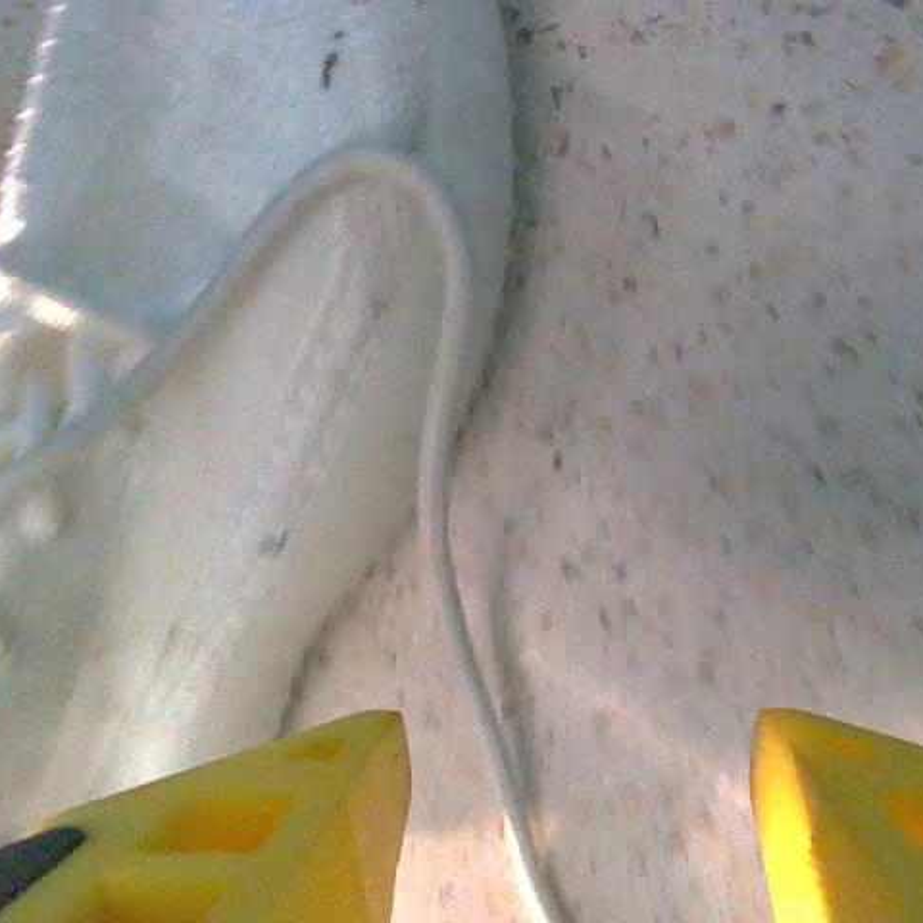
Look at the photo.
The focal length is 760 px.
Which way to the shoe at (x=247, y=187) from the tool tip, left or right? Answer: That's left.
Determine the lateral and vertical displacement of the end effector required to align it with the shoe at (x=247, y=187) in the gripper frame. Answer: The gripper should go 6 centimeters left and 6 centimeters up.
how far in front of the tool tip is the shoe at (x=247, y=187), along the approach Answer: Around 6 centimeters forward.
